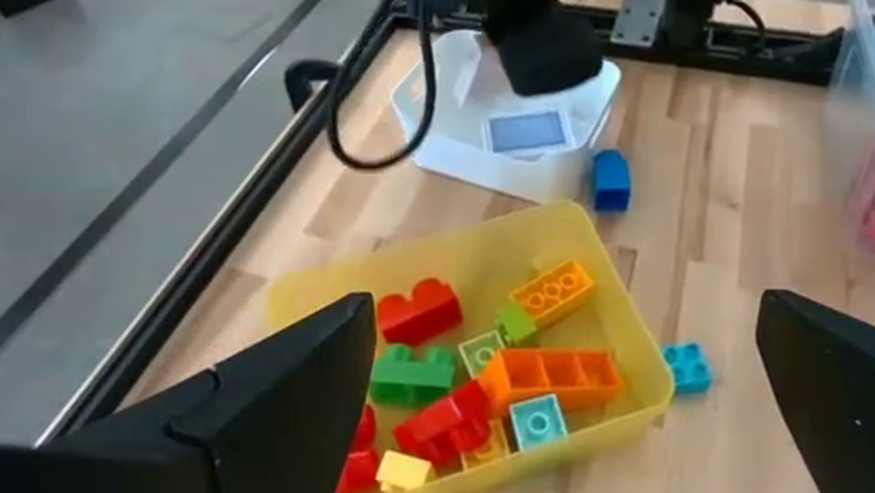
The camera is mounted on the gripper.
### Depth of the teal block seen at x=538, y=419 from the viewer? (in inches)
15.7in

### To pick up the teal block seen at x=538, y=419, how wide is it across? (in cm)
3.2cm

